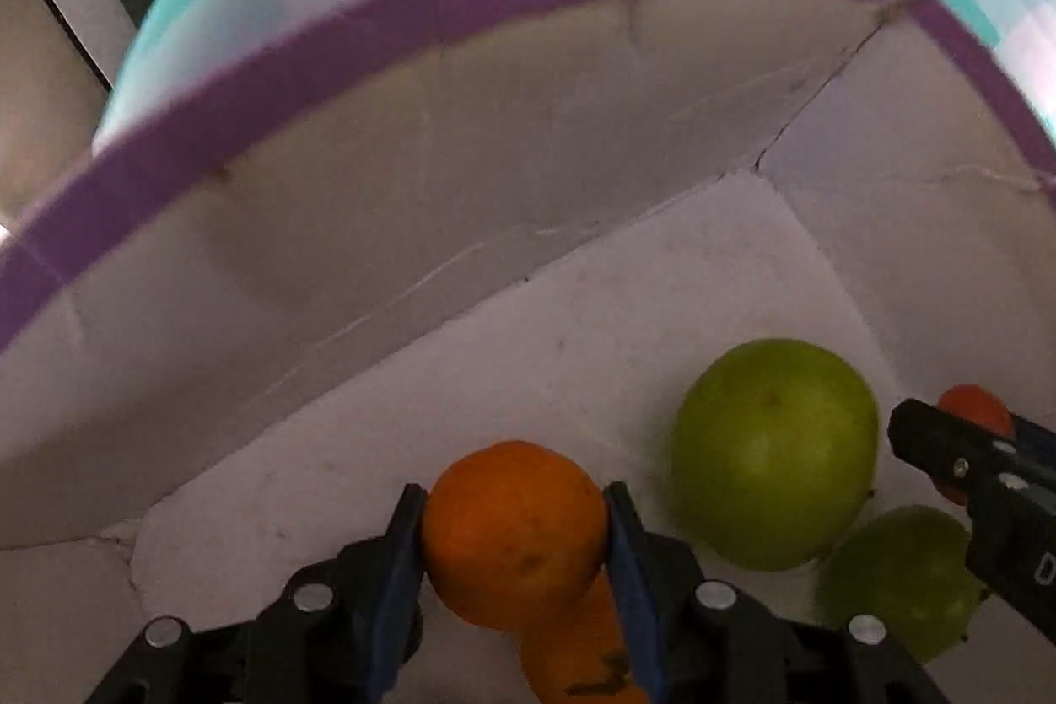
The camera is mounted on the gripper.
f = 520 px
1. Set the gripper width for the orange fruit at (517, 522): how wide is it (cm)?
3.9 cm
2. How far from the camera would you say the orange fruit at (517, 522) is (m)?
0.096 m
